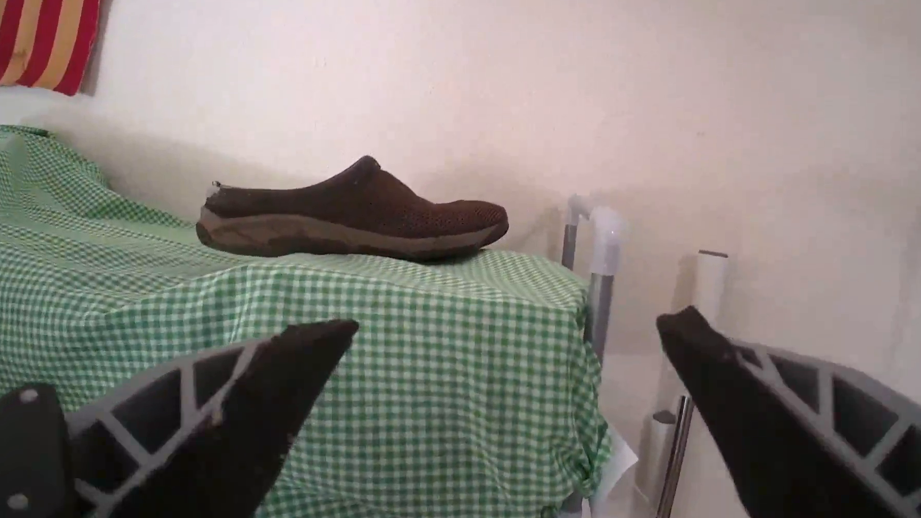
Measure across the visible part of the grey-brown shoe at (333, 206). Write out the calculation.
Physical size ≈ 25.0 cm
Endpoints: (205, 202), (505, 212)
Size in the image = √((505 - 205)² + (212 - 202)²) = 300 px
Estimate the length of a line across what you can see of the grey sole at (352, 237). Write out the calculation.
Physical size ≈ 22.8 cm
Endpoints: (197, 230), (484, 244)
Size in the image = √((484 - 197)² + (244 - 230)²) = 287 px
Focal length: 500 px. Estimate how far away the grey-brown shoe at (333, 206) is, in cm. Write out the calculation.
Distance = focal length · physical size / size in the image = 500 · 25.0 / 300 = 41.7 cm
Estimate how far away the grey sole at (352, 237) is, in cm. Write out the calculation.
Distance = focal length · physical size / size in the image = 500 · 22.8 / 287 = 39.7 cm
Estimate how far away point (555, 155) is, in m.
0.574
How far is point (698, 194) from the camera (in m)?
0.562
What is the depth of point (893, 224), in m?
0.542
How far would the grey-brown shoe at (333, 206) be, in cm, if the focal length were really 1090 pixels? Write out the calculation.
Distance = focal length · physical size / size in the image = 1090 · 25.0 / 300 = 90.8 cm
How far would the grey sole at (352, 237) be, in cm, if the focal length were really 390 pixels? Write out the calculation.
Distance = focal length · physical size / size in the image = 390 · 22.8 / 287 = 31.0 cm
